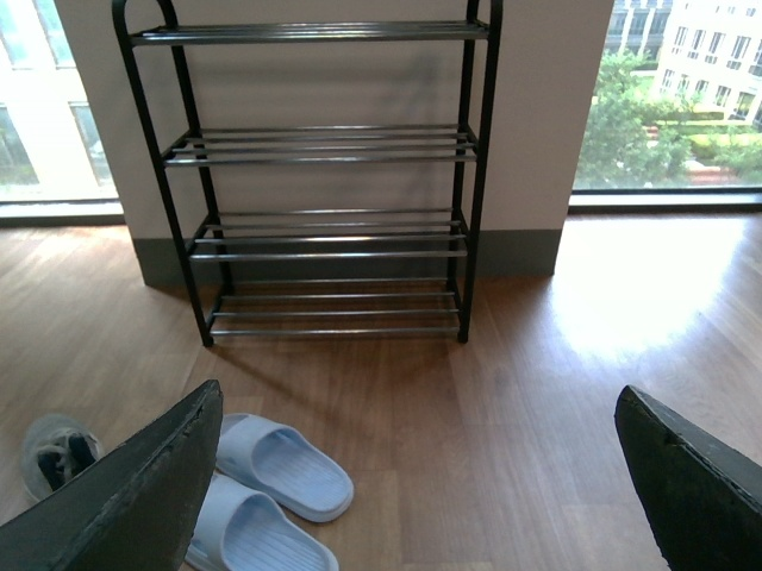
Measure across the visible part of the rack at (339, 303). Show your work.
True span ≈ 48.0 cm
Opposite edges: (155, 173), (486, 173)
Apparent span = 486 − 155 = 331 px
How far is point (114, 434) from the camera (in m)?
0.713
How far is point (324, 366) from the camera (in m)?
0.839
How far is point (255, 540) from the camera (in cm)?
56.0
